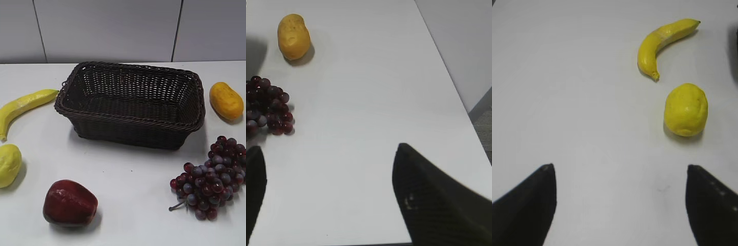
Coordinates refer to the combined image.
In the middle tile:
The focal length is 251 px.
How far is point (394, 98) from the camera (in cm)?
41.7
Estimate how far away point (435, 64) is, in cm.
47.7
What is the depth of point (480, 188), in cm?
33.0
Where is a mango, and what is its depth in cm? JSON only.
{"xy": [293, 36], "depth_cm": 43.8}
